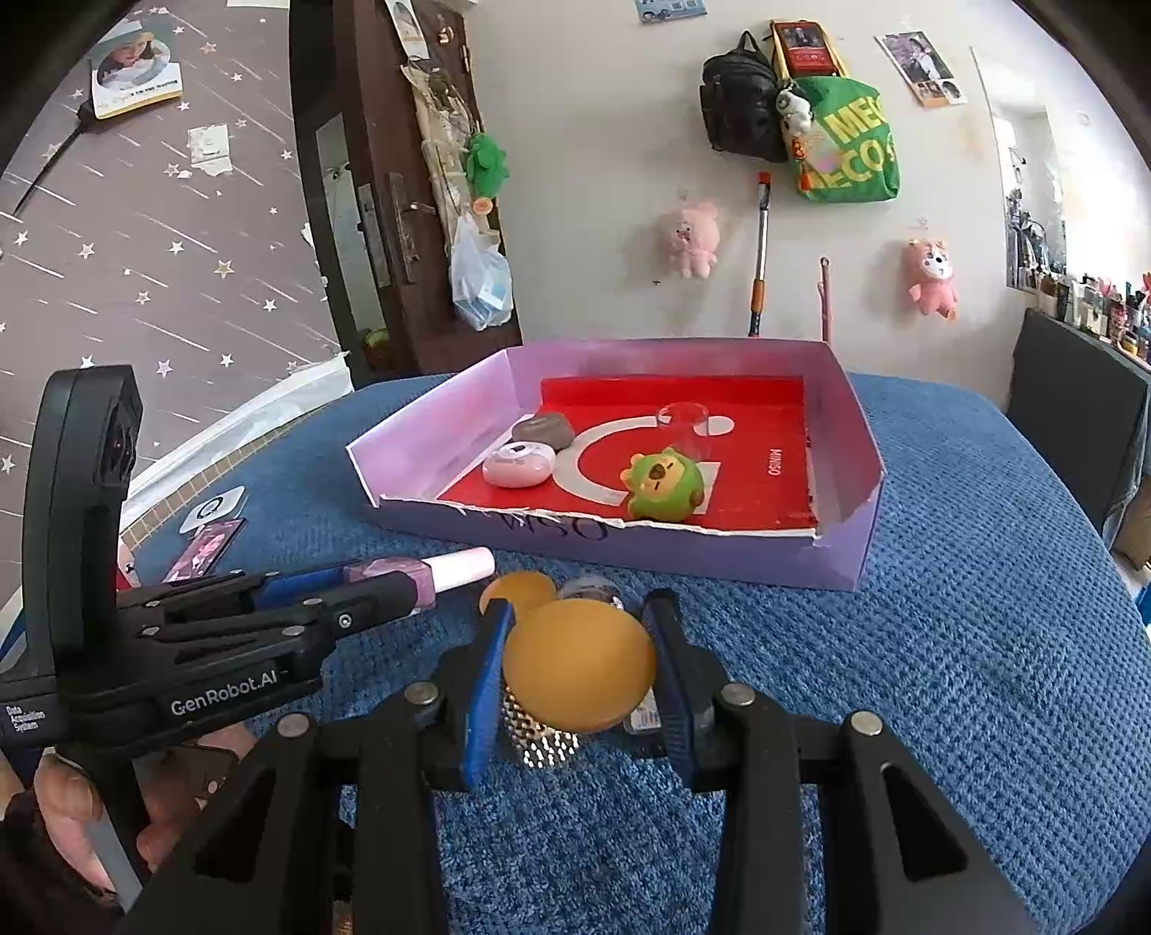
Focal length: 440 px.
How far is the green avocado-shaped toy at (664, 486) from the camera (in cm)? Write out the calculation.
Real size ≈ 4.3 cm
Edge pixels: (630, 493), (703, 479)
Size in the image = √((703 - 630)² + (493 - 479)²) = 74 px
Distance = focal length · real size / size in the image = 440 · 4.3 / 74 = 25.6 cm
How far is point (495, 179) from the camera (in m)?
0.99
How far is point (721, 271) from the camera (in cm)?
118.2
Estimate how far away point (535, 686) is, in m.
0.10
